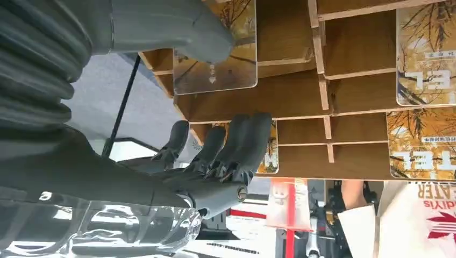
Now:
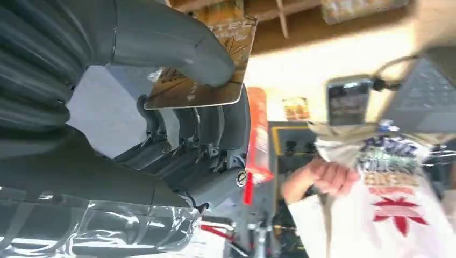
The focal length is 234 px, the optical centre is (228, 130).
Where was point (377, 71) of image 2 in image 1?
hidden
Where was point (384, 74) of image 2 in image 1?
hidden
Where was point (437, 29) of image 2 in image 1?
out of view
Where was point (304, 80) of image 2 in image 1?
hidden
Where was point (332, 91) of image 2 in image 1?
hidden
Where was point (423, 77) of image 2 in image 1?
out of view
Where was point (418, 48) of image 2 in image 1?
out of view
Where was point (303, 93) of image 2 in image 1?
hidden
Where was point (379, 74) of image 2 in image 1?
hidden
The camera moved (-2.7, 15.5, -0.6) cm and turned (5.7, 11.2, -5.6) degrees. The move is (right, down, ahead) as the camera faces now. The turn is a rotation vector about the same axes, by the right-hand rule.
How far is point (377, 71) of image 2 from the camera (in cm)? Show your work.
In image 1: hidden, so can't triangulate
Estimated depth ≈ 41.2 cm
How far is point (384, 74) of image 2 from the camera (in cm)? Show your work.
In image 1: hidden, so can't triangulate
Estimated depth ≈ 41.6 cm
